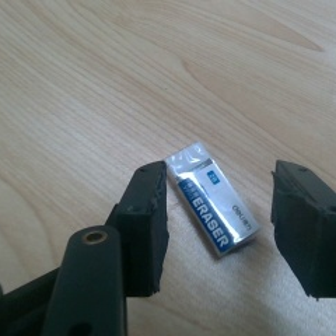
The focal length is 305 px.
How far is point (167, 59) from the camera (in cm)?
15.8
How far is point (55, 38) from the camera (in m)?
0.16
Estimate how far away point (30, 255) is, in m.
0.12
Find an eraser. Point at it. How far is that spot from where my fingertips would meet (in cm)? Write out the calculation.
Where the fingertips would meet: at (218, 191), depth: about 11.2 cm
Eraser: at (215, 206), depth: about 11.3 cm
Forward = object depth - fingertip depth = 11.3 - 11.2 = 0.1 cm
Right of the fingertips: about -0.1 cm
Down from the fingertips: about 0.6 cm
Total distance = sqrt(forward^2 + right^2 + down^2) = sqrt(0.1^2 + (-0.1)^2 + 0.6^2) = 0.6 cm
